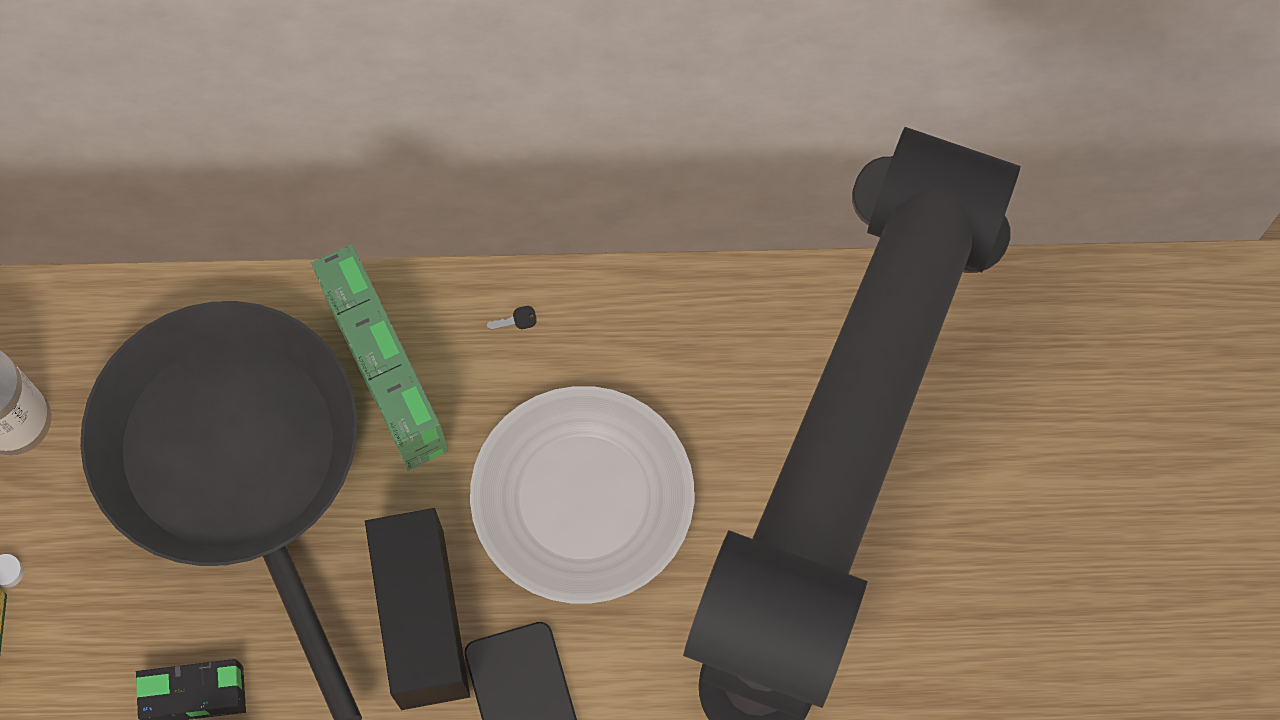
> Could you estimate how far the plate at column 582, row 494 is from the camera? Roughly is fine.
182 centimetres
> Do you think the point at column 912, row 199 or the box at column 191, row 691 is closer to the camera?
the point at column 912, row 199
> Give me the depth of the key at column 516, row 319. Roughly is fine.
187 centimetres
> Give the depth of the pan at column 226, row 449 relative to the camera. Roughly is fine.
183 centimetres
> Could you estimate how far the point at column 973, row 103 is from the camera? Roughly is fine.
204 centimetres
